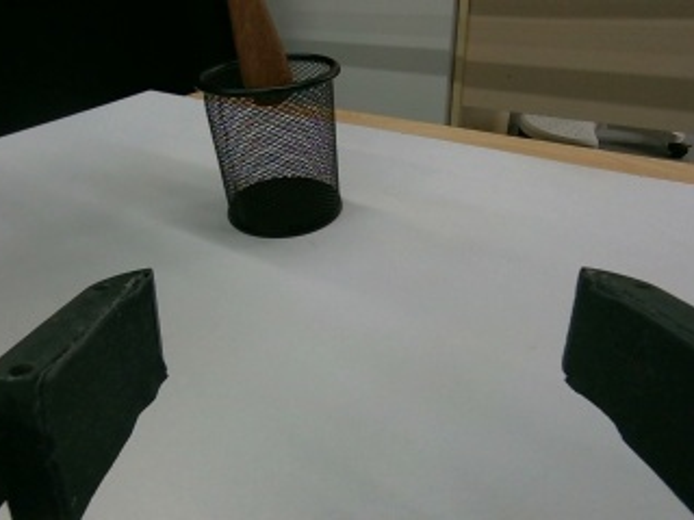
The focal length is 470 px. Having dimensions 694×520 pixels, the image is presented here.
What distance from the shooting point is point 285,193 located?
0.298 metres

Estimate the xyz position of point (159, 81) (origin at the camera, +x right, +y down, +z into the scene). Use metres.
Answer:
(-0.559, -0.533, 1.371)

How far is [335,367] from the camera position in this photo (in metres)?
0.215

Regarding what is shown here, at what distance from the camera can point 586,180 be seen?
14.26 inches

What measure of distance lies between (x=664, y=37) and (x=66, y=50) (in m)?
1.431

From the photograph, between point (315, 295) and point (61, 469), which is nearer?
point (61, 469)

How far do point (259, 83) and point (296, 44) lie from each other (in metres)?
1.531

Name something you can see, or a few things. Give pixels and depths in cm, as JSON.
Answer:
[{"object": "brush handle", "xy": [256, 42], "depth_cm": 28.9}, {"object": "cup", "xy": [278, 148], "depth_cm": 28.1}]

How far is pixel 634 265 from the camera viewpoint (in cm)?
27.1

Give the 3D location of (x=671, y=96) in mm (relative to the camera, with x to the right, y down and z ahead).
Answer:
(799, -405, 1198)

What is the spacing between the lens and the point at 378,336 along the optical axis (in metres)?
0.230

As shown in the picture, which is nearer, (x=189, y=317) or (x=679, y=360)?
(x=679, y=360)

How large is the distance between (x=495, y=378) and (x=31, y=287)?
0.869 feet

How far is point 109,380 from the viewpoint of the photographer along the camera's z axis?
0.234 ft

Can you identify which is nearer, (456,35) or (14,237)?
(14,237)

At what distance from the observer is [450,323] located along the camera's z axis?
0.776 ft

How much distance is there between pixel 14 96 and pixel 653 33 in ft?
4.894

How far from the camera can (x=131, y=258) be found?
29.6cm
